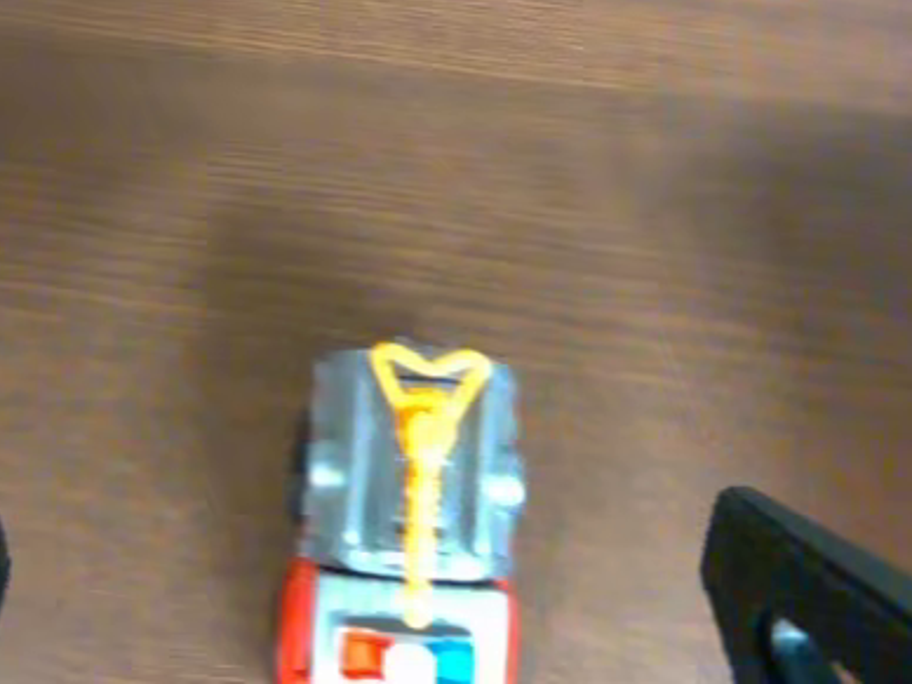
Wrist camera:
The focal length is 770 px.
how far left-right is the toy relative to the hand
[centimeters] Positive means right.
Answer:
1.1
The toy: how far in front of the fingers, along the direction the hand points in centimeters?
Answer:
5.8
